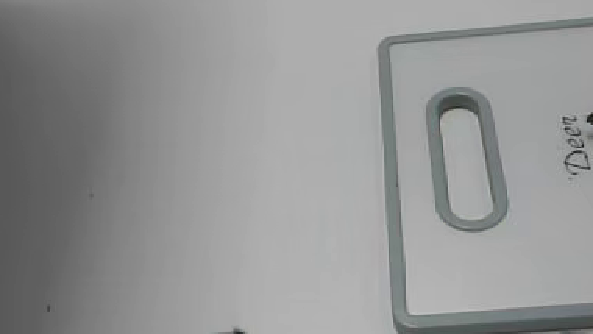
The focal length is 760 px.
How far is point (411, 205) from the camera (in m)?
0.431
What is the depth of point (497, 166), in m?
0.443
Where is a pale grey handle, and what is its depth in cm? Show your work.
Pixel: (451, 99)
Opposite edges: (431, 164), (499, 154)
Apparent size = sqrt((499 - 431)**2 + (164 - 154)**2) = 69 px
Real size ~ 4.0 cm
Depth = focal length * real size / apparent size = 760 * 4.0 / 69 = 44.1 cm
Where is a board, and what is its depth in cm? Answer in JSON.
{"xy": [579, 242], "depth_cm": 40.5}
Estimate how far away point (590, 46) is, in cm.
50.4
